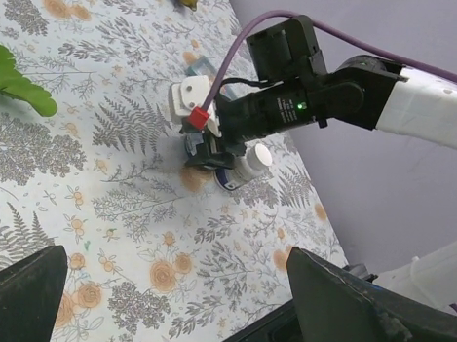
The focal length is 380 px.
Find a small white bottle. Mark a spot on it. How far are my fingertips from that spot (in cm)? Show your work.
Where the fingertips would meet: pixel (176, 256), depth ≈ 14.9 cm
Small white bottle: pixel (249, 167), depth ≈ 57.8 cm
Ahead = object depth − fingertip depth = 57.8 − 14.9 = 42.9 cm
Right of the fingertips ≈ 10.6 cm
Down from the fingertips ≈ -8.3 cm
Distance = √(ahead² + right² + down²) = √(42.9² + 10.6² + (-8.3)²) = 45.0 cm
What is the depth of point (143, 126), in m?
0.567
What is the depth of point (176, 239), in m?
0.524
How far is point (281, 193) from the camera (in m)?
0.741
